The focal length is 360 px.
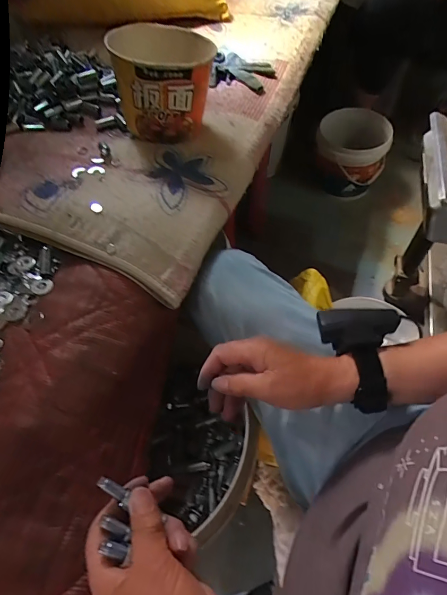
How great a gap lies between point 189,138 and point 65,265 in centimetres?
25.5

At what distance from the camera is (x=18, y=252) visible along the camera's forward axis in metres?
0.428

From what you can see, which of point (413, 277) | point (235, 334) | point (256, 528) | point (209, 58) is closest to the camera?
point (235, 334)

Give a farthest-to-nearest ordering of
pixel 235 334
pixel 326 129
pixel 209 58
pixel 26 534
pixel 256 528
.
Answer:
pixel 326 129 → pixel 256 528 → pixel 209 58 → pixel 235 334 → pixel 26 534

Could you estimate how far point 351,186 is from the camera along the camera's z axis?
42.92 inches

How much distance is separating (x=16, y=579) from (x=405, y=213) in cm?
114.4

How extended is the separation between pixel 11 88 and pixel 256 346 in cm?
57.5

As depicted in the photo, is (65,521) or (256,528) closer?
(65,521)

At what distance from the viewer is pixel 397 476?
0.723 ft

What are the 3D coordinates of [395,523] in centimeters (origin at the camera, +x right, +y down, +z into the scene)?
(9.4, 12.3, 19.9)

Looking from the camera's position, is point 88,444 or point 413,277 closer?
point 88,444

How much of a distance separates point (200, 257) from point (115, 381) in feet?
0.555

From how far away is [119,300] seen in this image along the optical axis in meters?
0.391

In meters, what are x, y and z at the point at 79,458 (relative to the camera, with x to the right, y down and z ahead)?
(-0.128, 0.143, 0.325)

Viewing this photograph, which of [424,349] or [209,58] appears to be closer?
[424,349]

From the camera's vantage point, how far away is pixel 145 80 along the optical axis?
45.2 cm

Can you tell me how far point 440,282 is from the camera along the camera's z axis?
864mm

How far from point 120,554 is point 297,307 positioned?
28.3 cm

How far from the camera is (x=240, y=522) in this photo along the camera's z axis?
2.283 ft

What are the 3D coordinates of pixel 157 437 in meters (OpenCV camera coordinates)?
(-0.093, 0.199, 0.516)

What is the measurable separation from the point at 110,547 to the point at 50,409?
0.436 ft

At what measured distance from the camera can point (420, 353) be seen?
317 millimetres

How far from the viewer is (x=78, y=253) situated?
0.408m
